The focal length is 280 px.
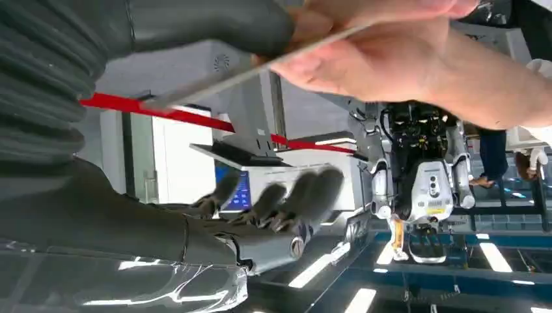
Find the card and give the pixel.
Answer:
[221,83]

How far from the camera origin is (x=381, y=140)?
5.620ft

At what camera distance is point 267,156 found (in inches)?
51.51
